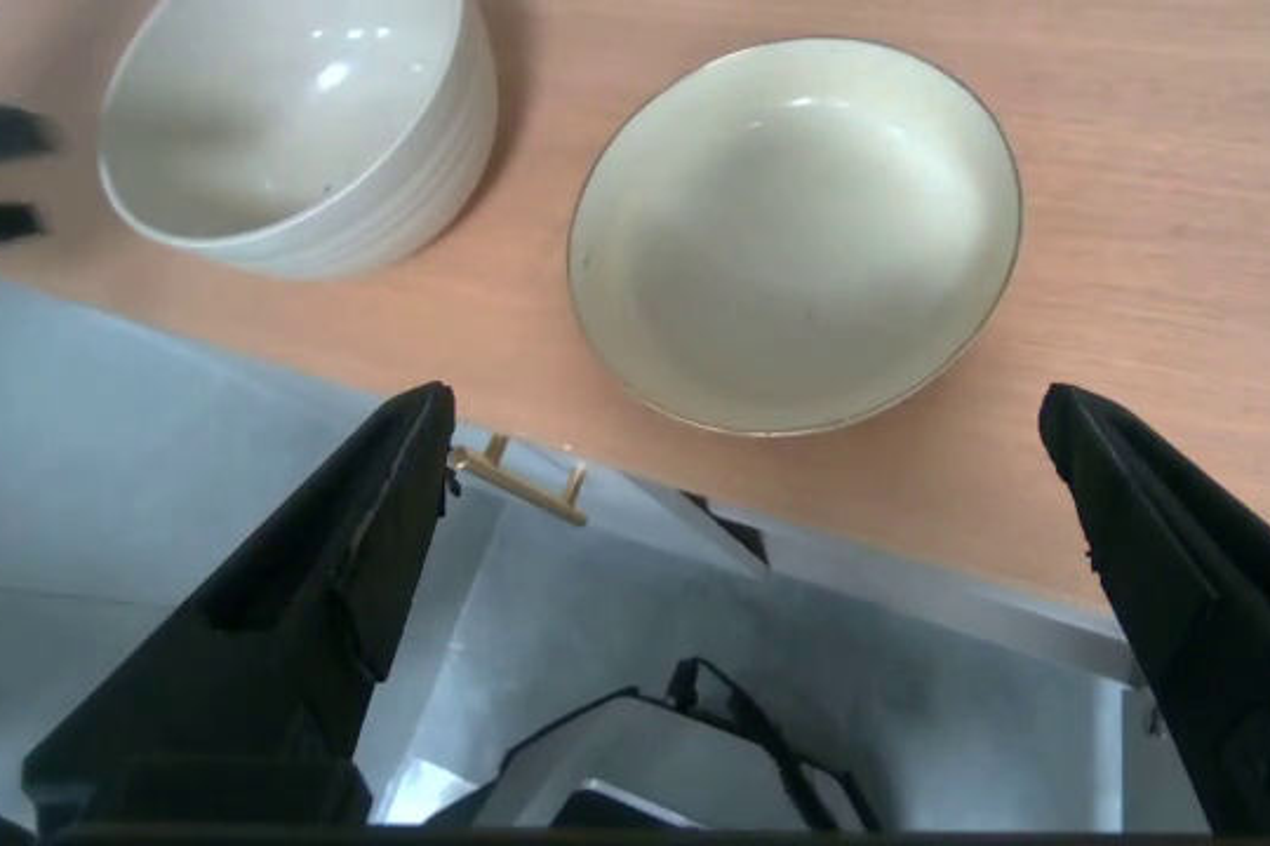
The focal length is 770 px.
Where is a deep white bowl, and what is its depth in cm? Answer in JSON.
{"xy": [299, 130], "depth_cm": 31.1}
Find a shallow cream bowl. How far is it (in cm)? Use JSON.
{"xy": [796, 231], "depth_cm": 26.6}
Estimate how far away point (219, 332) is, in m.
0.320
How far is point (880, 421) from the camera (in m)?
0.239
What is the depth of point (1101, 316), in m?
0.236
